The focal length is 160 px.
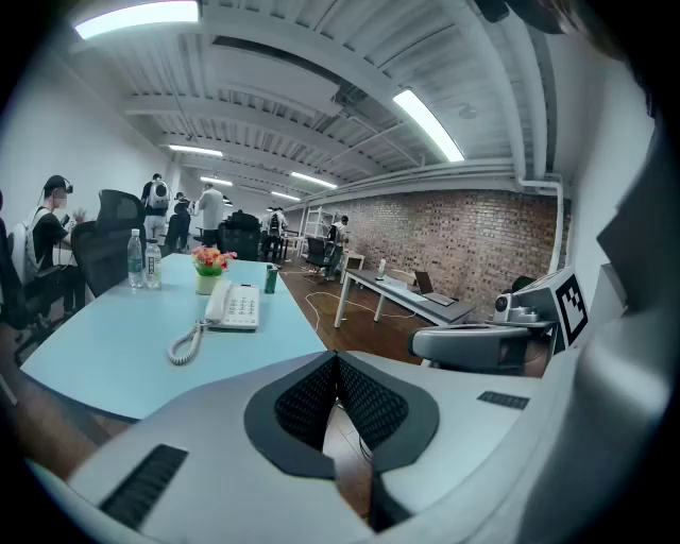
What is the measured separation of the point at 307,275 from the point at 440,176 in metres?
3.32

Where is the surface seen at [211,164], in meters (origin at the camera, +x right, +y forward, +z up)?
(-3.734, 3.434, 3.159)

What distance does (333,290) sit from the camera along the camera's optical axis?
3129mm

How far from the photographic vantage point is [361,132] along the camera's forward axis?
7.339ft

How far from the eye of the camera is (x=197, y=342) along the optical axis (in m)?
0.30

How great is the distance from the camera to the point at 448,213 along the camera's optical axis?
2.35 m

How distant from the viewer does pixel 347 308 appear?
2.50m

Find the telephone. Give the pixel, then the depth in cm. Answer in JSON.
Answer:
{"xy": [235, 306], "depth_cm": 45.2}

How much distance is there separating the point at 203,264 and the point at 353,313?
2112 millimetres

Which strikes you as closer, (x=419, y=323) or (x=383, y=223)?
(x=419, y=323)

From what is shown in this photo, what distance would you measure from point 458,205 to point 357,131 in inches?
83.93

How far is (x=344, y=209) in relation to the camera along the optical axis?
4.79m

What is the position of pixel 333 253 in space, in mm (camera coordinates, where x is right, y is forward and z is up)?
(-144, 3692, 422)

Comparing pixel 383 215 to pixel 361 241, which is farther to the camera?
pixel 361 241

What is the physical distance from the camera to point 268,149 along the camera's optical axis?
3225 millimetres

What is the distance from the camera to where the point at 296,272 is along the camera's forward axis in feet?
12.43

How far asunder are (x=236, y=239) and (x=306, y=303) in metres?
1.35

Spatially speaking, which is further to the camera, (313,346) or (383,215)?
(383,215)
